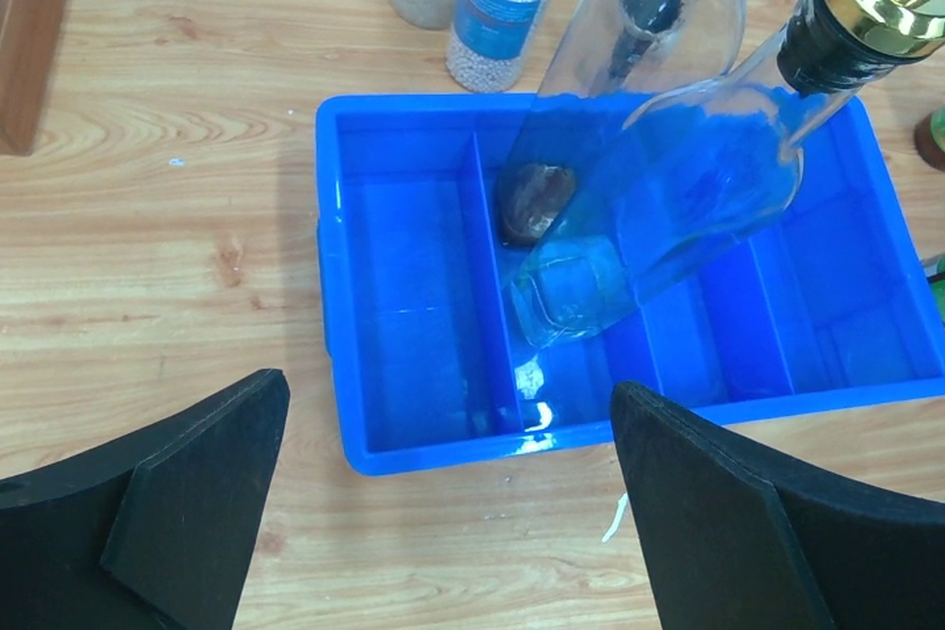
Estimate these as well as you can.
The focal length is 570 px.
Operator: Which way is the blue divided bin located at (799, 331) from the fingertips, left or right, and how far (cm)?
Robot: 25.1 cm right
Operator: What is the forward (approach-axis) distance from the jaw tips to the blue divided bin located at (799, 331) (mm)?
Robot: ~177 mm
